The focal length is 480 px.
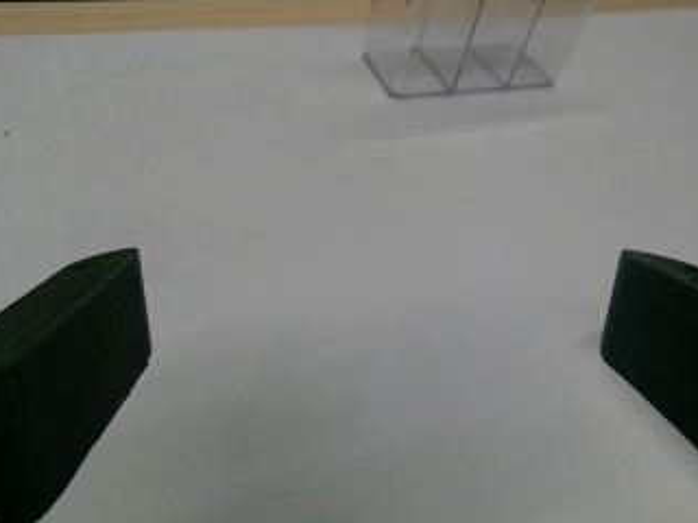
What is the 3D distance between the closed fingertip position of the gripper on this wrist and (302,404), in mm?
75

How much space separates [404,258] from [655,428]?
0.375ft

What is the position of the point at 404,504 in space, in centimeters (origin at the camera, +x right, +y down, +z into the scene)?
(1.7, 7.6, 14.7)

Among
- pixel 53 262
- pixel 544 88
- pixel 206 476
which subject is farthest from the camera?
pixel 544 88

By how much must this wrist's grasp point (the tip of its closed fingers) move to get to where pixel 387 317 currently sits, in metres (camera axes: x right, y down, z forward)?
(0.006, 0.020, 0.079)

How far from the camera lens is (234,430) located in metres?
0.156

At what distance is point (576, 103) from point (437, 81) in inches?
3.68

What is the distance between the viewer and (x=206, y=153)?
0.790 ft

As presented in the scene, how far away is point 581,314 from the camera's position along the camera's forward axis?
7.95 inches

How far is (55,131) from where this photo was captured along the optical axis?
0.240m

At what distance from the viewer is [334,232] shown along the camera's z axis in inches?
8.53

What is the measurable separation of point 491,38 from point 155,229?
8.90 inches

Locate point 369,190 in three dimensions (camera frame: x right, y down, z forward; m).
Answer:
(0.010, -0.035, 0.236)

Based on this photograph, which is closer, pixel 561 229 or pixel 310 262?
pixel 310 262

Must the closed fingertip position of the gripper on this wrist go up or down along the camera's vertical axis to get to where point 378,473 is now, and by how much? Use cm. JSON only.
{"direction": "down", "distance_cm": 6.6}

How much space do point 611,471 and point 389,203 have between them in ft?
0.463

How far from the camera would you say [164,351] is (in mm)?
171

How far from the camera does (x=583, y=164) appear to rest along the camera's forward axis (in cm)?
26.7

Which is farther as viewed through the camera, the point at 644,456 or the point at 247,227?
the point at 247,227

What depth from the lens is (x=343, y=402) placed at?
16.6cm

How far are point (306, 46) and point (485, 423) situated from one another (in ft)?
0.865

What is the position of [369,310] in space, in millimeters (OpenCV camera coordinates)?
(8, 20, 191)

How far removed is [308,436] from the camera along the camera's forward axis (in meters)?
0.157

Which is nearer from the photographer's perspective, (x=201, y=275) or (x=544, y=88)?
(x=201, y=275)

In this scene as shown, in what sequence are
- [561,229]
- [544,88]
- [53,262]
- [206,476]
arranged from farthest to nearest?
[544,88], [561,229], [53,262], [206,476]

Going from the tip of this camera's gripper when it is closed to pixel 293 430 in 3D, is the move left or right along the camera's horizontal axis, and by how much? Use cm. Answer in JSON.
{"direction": "left", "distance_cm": 2.8}

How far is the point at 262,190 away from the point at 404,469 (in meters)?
0.140
